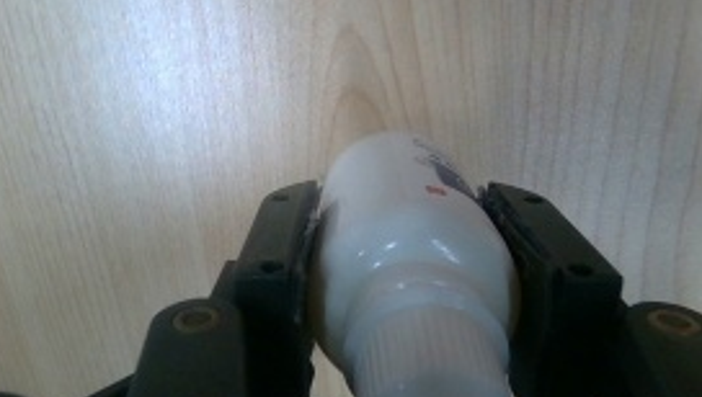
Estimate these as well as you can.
Q: How far does the small white bottle at (x=406, y=246) lie from the point of view of this shot? (in inches) Round it.
A: 3 inches
Q: depth from camera for the point at (x=55, y=32)
(in inches) Round it.
A: 5 inches
Q: The point at (x=277, y=315) is how far from the camera? (in inches) Round it.
A: 3 inches
Q: Report the depth value at the point at (x=32, y=76). (in inches) Round it.
A: 6 inches
Q: Now determine: the point at (x=587, y=6) or the point at (x=285, y=210), which is farther from the camera?
A: The point at (x=587, y=6)
Q: Please determine how far apart the small white bottle at (x=406, y=246) and the point at (x=553, y=65) are. (in inches) Round it.
A: 4 inches
Q: Please compute the straight-line distance between the point at (x=285, y=210) and the point at (x=55, y=32). (in inches) Round it.
A: 4 inches
